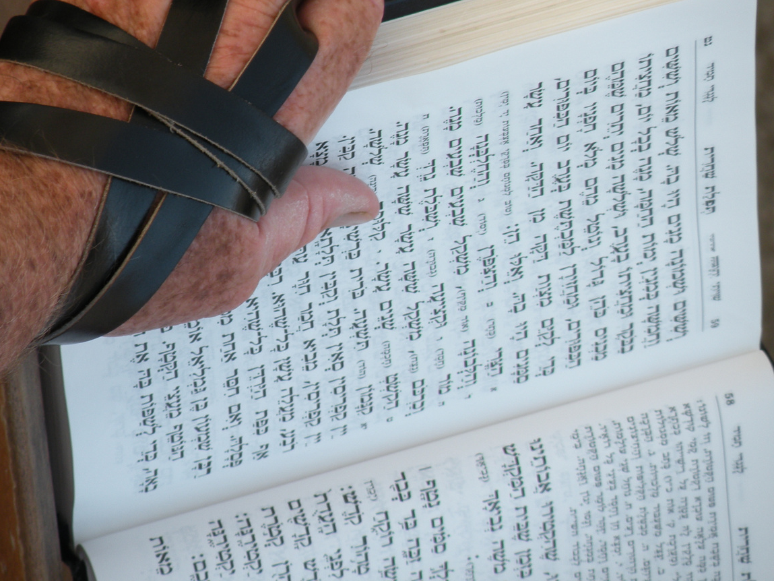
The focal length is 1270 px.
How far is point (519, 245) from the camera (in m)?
0.435
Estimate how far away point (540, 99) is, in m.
0.409
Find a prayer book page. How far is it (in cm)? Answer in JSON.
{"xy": [459, 270], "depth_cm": 43.1}
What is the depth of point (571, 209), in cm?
43.5
